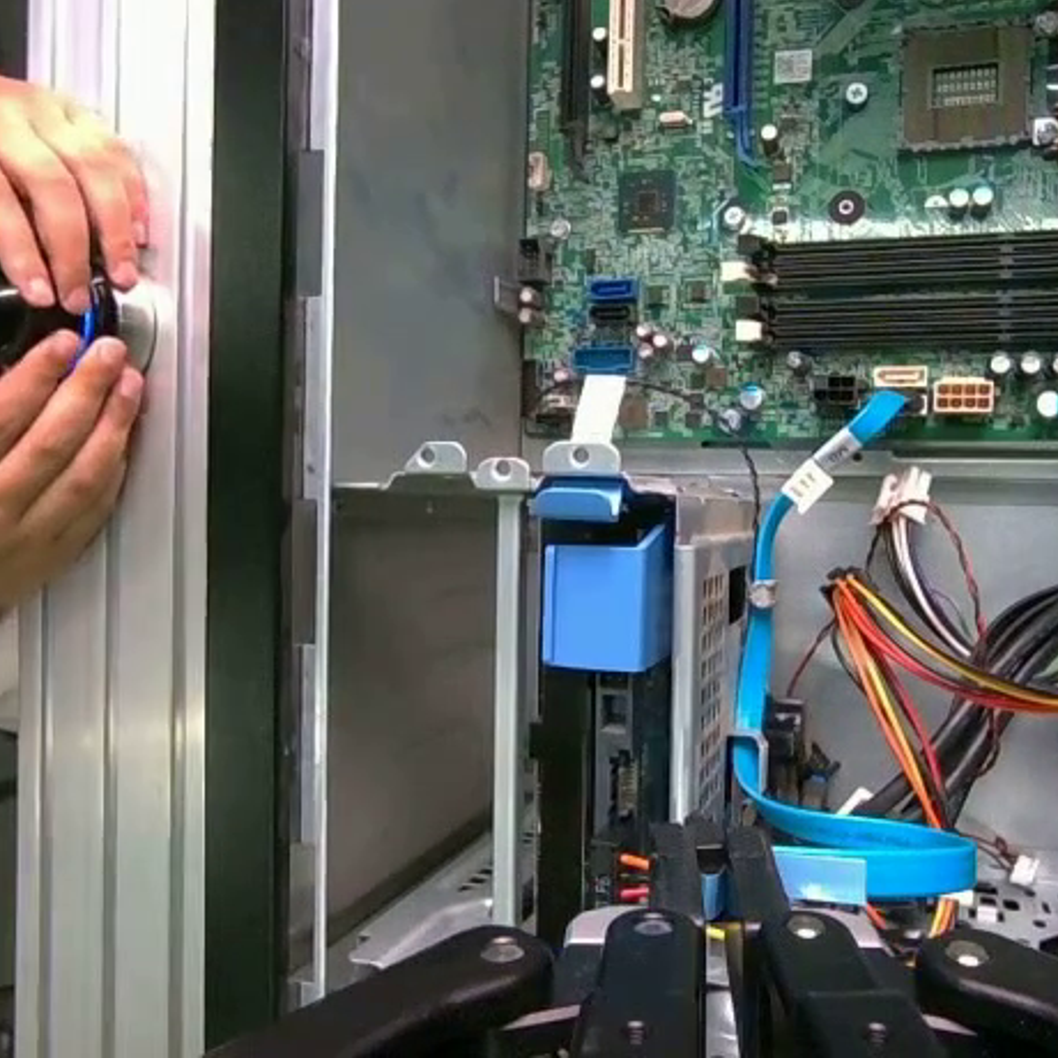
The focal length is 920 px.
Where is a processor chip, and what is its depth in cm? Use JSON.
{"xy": [964, 86], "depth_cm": 30.2}
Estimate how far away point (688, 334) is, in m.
0.329
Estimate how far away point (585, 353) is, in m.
0.337
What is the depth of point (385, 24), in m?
0.259
